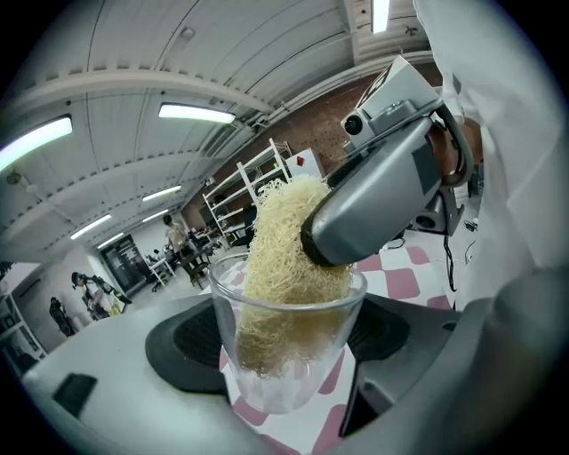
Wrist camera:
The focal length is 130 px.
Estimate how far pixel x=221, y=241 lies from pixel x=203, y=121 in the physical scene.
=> 3371 mm.
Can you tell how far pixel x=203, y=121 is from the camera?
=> 1918 mm.
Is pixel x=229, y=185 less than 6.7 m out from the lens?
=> Yes.
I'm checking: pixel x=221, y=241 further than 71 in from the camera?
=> Yes.
